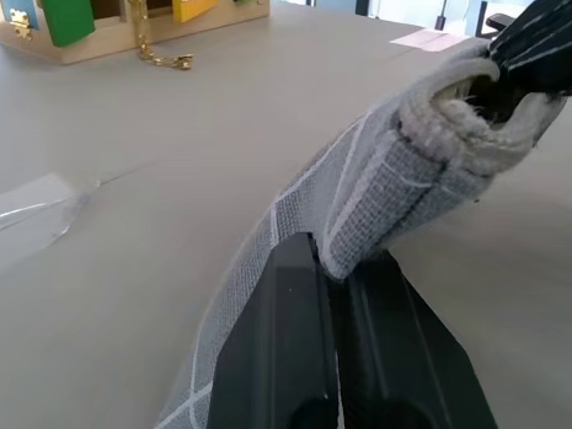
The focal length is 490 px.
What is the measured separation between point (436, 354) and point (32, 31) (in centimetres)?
47.0

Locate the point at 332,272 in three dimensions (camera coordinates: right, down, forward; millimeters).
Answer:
(7, 9, 75)

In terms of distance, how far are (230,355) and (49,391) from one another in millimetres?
103

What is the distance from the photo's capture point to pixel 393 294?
2.72 inches

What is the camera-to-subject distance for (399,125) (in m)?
0.065

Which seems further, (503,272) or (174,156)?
(174,156)

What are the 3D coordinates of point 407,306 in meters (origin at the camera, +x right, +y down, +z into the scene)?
(0.017, 0.013, 0.067)

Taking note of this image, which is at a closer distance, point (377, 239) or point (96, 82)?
point (377, 239)

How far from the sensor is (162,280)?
7.32 inches

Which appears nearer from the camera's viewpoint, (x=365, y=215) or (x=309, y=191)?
(x=365, y=215)

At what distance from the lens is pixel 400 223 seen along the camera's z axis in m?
0.069

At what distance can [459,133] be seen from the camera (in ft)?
0.207

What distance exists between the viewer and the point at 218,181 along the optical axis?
0.835 ft

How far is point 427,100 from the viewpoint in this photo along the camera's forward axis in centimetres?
6.5

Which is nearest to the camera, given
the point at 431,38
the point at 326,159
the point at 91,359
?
the point at 326,159

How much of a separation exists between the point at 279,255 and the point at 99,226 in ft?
0.528

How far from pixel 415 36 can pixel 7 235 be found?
1.607ft

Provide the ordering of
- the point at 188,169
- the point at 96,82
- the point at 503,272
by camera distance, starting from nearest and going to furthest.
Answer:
the point at 503,272 < the point at 188,169 < the point at 96,82

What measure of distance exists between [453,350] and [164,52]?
0.449 metres

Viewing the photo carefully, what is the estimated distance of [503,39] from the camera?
4.72 inches

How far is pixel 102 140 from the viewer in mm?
292

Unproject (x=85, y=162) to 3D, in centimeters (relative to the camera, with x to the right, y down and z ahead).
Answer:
(-11.1, -2.9, 26.7)

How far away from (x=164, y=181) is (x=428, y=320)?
0.677ft
